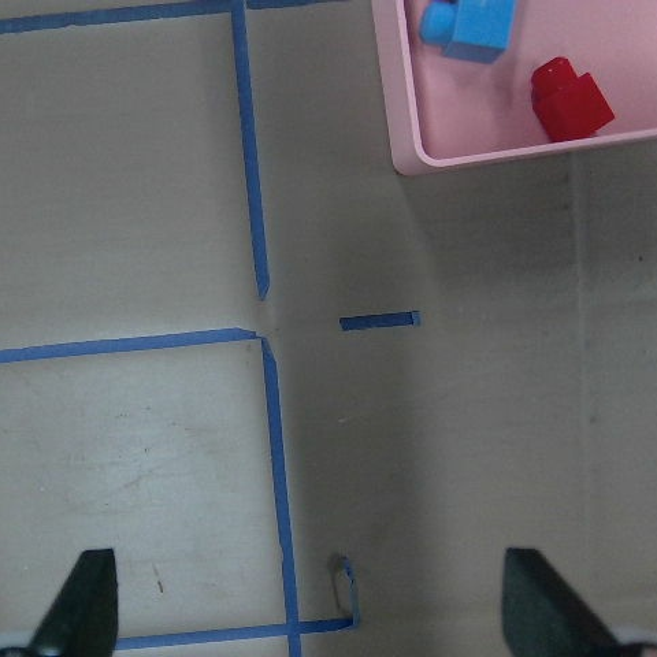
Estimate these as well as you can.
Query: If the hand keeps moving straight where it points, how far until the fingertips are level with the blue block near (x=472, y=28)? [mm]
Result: 295
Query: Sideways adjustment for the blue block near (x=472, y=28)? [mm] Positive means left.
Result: -125
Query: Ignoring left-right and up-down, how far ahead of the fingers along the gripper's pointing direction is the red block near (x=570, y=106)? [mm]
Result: 298
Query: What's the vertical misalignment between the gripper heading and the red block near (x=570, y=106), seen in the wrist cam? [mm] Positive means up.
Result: +180
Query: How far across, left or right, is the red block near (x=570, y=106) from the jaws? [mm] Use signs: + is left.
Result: -194
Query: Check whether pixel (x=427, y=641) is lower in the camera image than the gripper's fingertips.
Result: yes
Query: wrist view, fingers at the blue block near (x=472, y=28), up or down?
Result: up
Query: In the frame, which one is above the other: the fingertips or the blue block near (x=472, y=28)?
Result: the blue block near (x=472, y=28)
